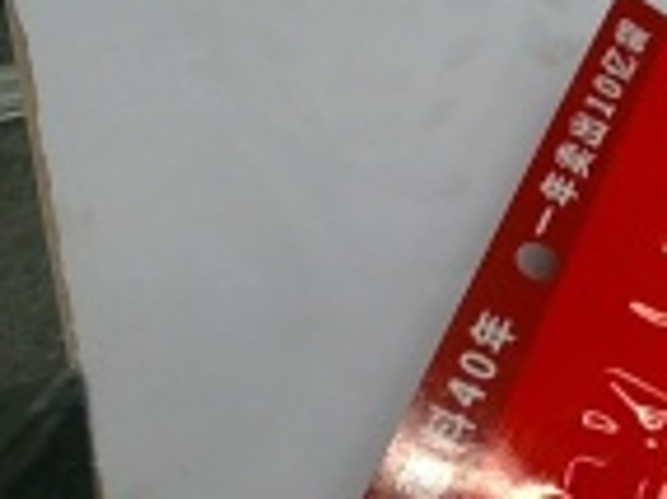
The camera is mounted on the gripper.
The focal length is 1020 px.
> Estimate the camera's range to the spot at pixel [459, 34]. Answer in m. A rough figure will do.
0.26 m
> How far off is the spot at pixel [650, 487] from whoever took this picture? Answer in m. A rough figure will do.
0.16 m
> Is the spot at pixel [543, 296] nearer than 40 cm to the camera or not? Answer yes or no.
Yes
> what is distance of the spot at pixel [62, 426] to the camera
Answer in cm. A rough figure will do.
9 cm
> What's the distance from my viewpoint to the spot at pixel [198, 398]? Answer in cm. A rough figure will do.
18 cm
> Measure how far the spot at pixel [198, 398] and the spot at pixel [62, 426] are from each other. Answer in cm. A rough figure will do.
9 cm
